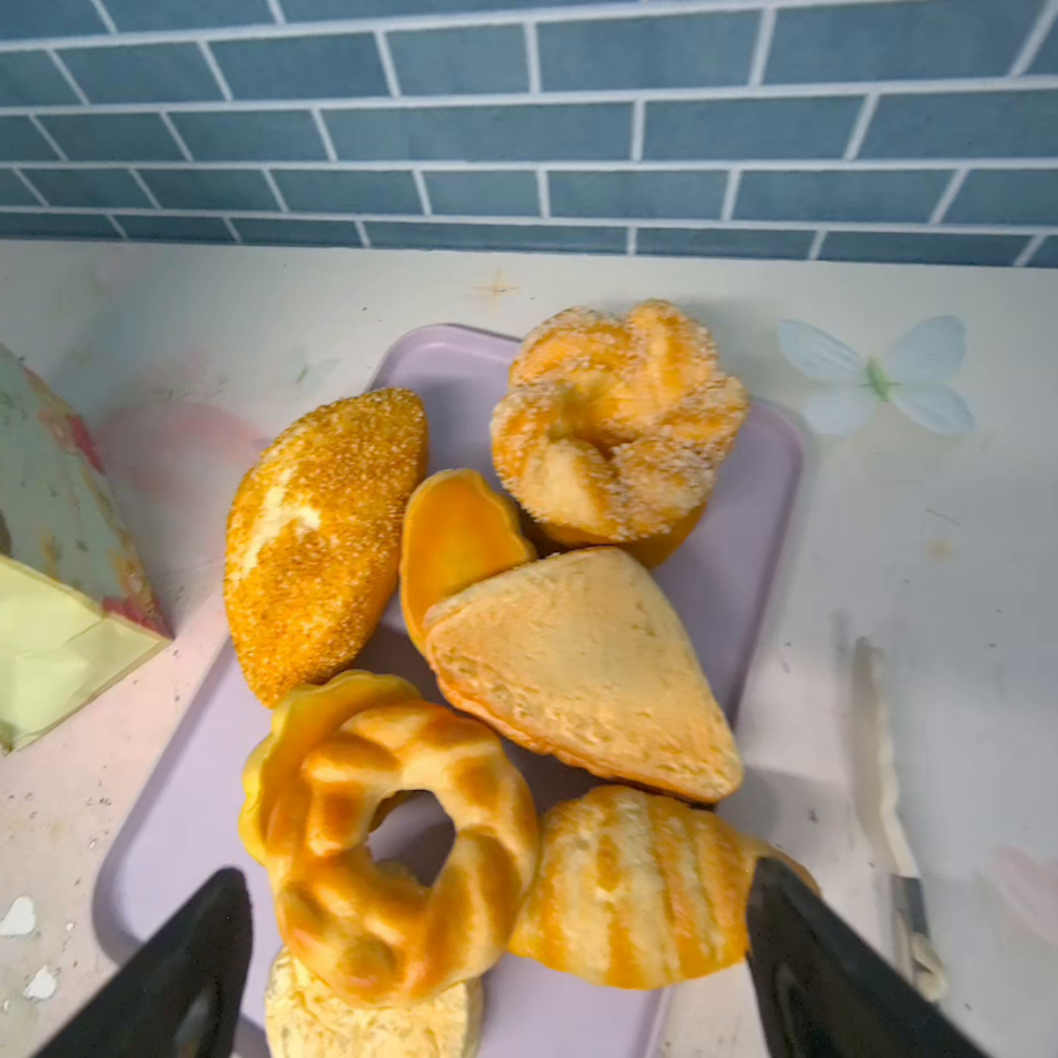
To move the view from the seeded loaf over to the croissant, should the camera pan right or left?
right
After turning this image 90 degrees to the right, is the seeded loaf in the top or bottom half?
top
